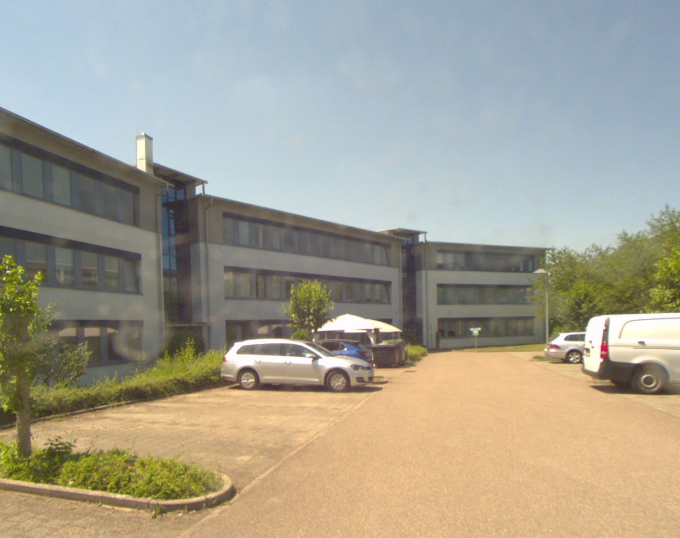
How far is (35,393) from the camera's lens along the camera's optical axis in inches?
367

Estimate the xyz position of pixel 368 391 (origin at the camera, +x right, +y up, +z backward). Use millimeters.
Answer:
(808, -3647, -13130)

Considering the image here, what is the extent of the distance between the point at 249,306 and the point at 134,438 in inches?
824

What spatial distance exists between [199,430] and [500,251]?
43.5 m

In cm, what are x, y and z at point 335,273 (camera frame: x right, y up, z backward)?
(-44, -43, -3422)

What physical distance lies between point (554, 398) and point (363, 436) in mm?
6071

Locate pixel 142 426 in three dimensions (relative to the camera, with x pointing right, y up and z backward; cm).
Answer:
(-375, -295, -800)

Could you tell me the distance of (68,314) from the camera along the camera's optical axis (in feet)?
56.7

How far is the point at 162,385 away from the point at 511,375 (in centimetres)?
1224

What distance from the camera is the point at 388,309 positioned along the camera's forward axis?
3894cm

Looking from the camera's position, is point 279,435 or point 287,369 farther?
point 287,369

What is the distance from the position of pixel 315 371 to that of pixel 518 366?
12720 mm

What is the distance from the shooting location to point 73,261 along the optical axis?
59.3 feet

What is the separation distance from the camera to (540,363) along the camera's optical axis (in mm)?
22752

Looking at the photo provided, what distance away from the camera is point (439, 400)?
11.0m

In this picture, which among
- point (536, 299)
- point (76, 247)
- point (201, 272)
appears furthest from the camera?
point (536, 299)

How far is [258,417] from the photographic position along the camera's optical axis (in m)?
9.11

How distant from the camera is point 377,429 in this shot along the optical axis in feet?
25.5

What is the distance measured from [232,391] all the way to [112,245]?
10.9 meters

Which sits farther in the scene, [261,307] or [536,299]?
[536,299]

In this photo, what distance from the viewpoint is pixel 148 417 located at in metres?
8.75

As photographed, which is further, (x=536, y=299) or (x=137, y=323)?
(x=536, y=299)

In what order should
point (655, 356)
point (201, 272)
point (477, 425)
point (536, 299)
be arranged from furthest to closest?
point (536, 299) → point (201, 272) → point (655, 356) → point (477, 425)
